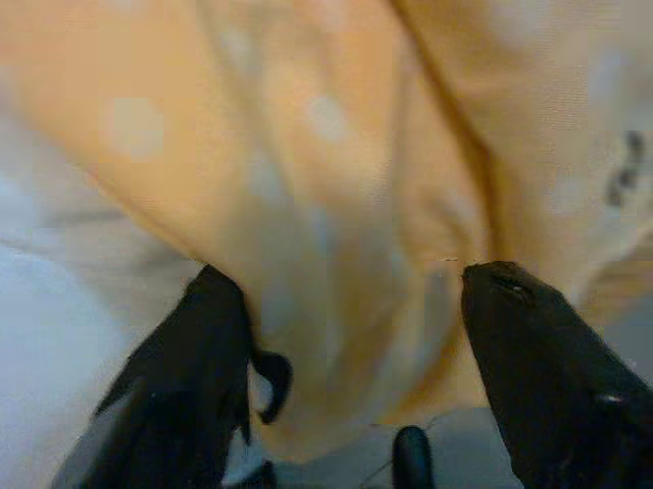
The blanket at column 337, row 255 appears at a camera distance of 96 mm.
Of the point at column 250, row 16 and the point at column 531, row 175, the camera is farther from the point at column 531, row 175.
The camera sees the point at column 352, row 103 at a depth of 89 mm.
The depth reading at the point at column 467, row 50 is 84 mm.
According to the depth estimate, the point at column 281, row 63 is 81 mm from the camera.
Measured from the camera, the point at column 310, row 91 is 85 mm away.
